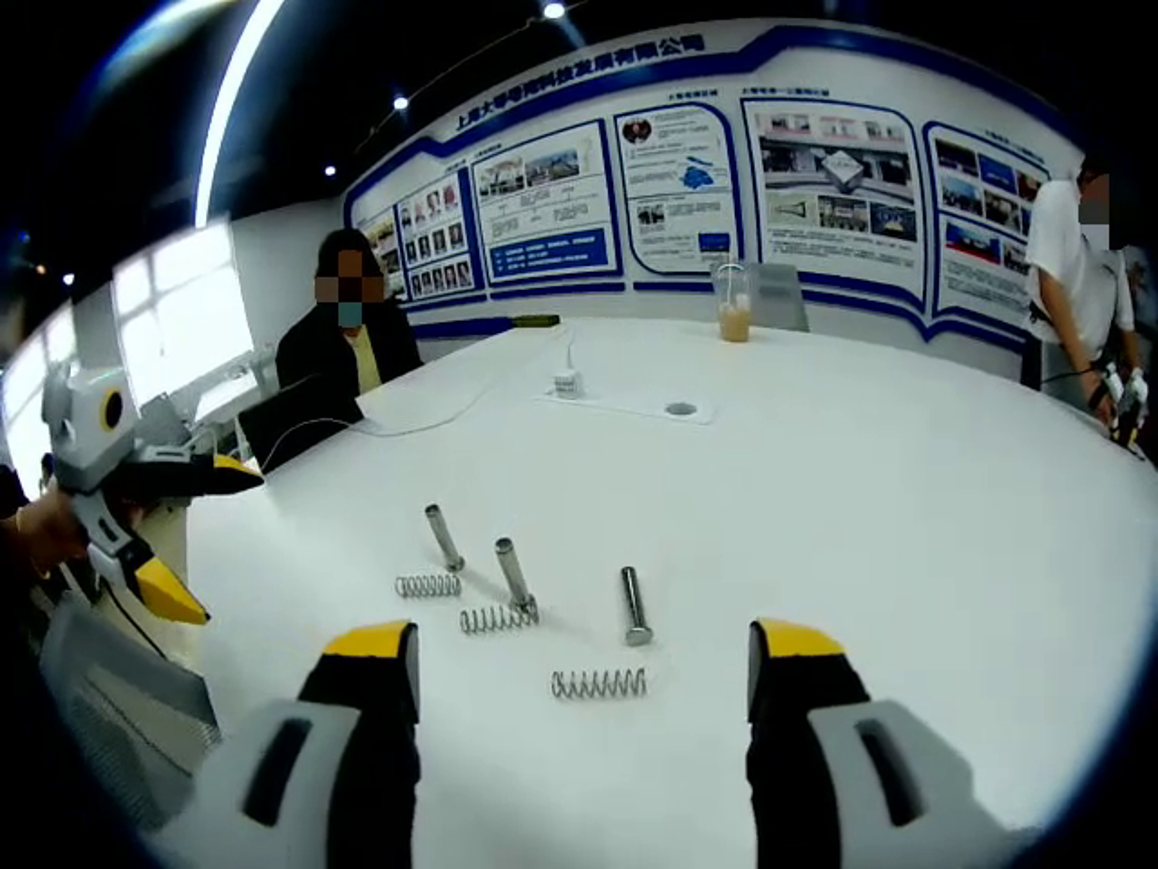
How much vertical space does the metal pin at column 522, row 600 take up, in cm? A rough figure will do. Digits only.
6

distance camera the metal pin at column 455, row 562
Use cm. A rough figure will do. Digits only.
28

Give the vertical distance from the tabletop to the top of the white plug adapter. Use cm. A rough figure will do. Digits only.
4

